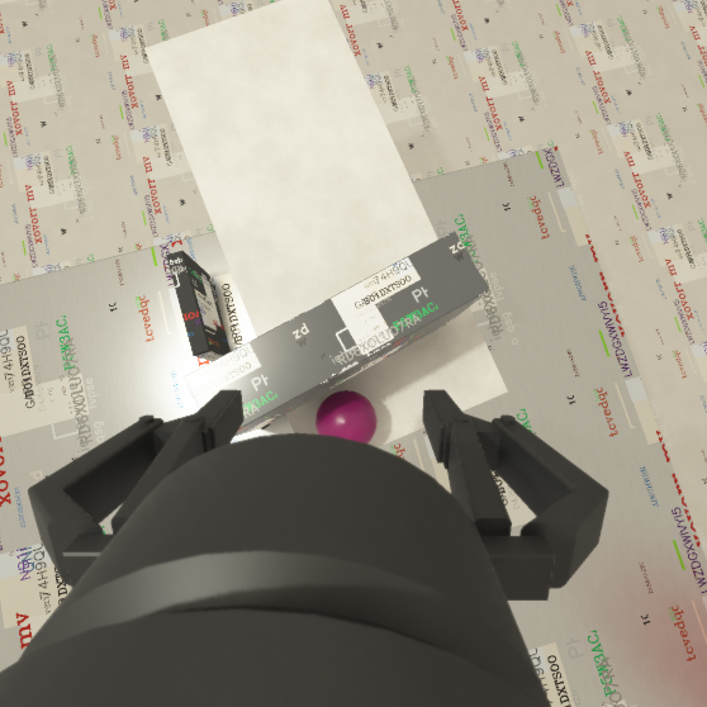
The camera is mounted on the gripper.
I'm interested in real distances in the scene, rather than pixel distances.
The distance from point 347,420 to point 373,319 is 10.1 cm.
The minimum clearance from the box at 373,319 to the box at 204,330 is 2.4 cm.
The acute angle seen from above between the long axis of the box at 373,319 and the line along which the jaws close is 29 degrees.
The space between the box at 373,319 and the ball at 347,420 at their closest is 0.6 cm.
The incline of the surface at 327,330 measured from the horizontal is 0 degrees.
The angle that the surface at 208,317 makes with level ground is 90 degrees.
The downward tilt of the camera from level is 83 degrees.
